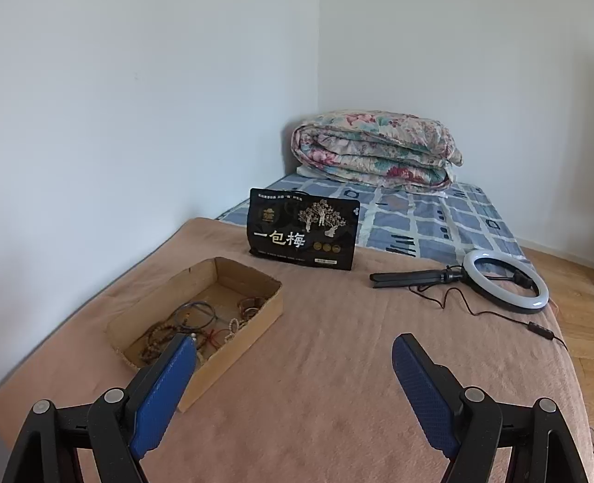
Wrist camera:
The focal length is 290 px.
(1) I need to know which is nearer the camera, the surface at [279, 233] or the surface at [467, 154].
Solution: The surface at [279, 233].
(2) Work out how far the surface at [492, 105] is from the camera's viewpoint.
Solution: Around 117.1 cm.
(3) The surface at [460, 375] — depth?
Solution: Around 34.2 cm.
(4) Say the depth of the surface at [147, 417].
Solution: Around 6.4 cm.
